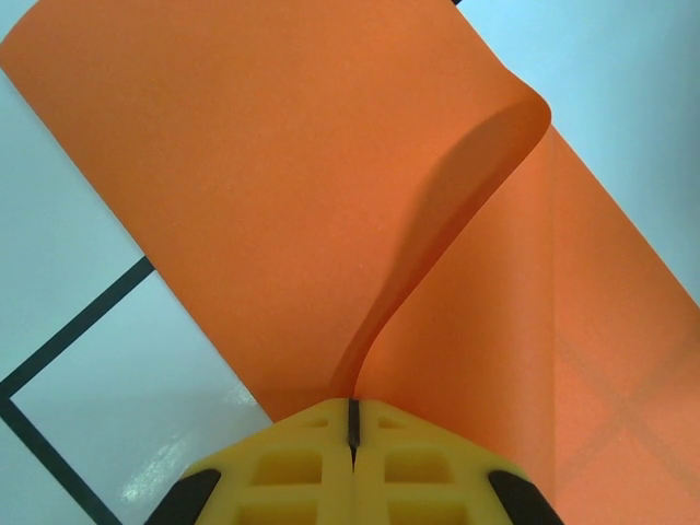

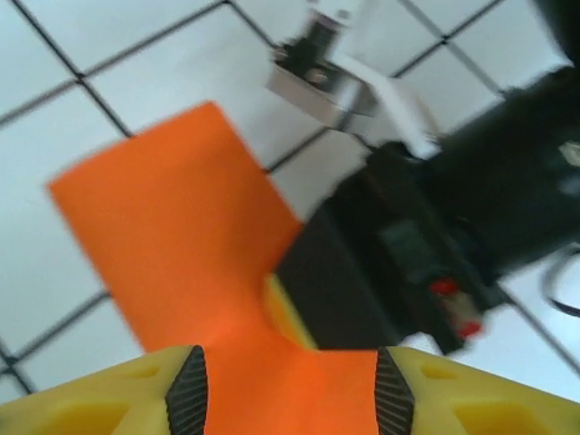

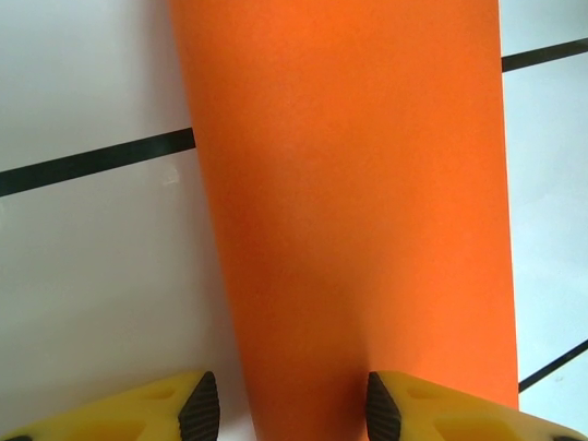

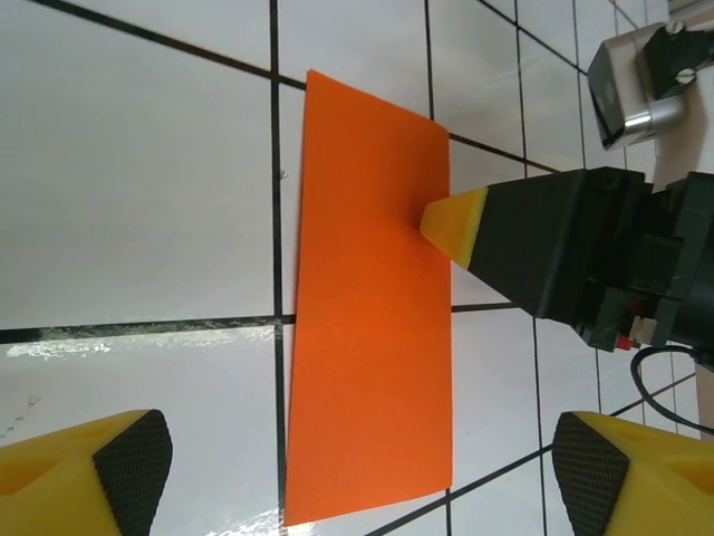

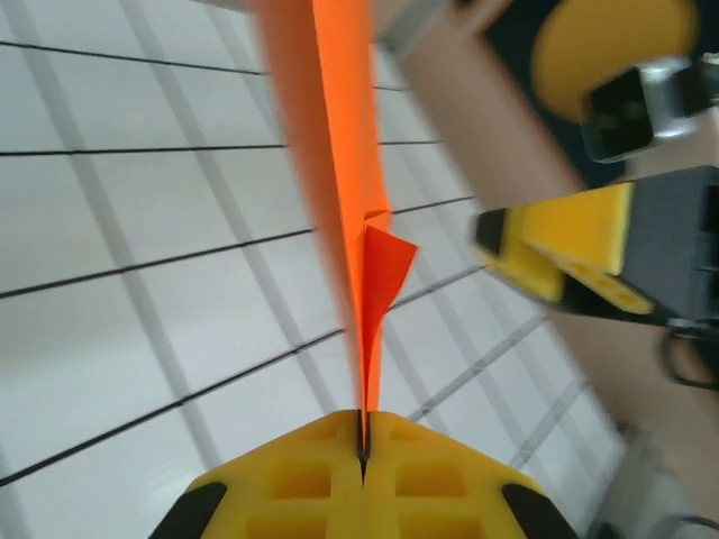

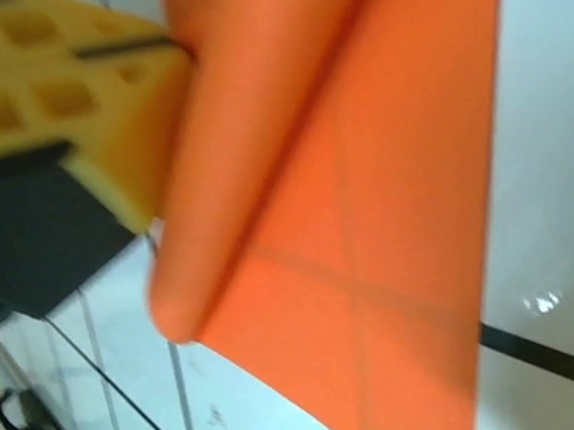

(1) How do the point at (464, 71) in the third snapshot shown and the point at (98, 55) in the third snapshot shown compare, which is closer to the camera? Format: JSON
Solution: {"answer": "point at (98, 55) in the third snapshot shown"}
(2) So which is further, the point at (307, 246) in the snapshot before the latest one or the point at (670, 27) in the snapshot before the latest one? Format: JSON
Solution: {"answer": "point at (670, 27) in the snapshot before the latest one"}
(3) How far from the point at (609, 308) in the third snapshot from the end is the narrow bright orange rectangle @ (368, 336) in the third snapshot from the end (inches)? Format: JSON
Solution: {"answer_in": 3.9}
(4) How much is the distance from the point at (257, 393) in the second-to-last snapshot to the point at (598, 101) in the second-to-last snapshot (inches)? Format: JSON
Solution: {"answer_in": 11.3}
